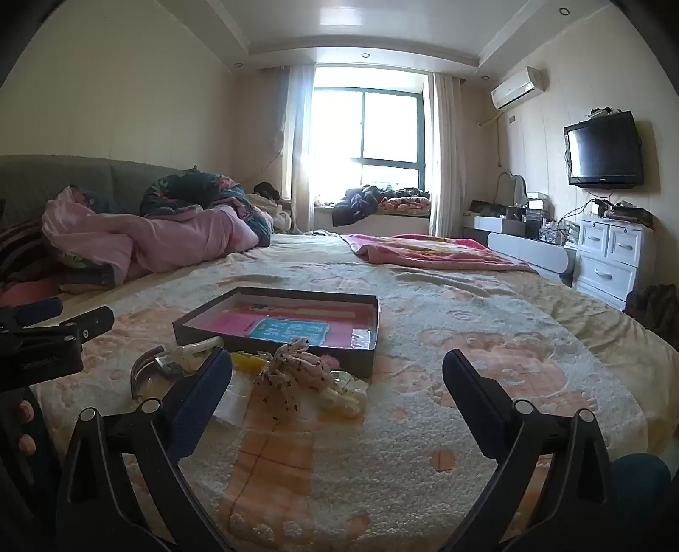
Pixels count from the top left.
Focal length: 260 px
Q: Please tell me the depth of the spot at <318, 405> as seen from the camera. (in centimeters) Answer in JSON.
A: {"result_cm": 24.2}
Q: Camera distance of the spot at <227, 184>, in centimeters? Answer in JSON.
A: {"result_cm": 147.1}
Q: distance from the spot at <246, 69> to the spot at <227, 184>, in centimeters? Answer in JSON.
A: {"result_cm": 235.0}
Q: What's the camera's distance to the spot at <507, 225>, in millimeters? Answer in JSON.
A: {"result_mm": 2019}
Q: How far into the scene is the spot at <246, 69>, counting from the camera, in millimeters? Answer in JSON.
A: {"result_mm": 2392}
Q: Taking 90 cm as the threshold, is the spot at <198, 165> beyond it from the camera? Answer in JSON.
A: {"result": true}
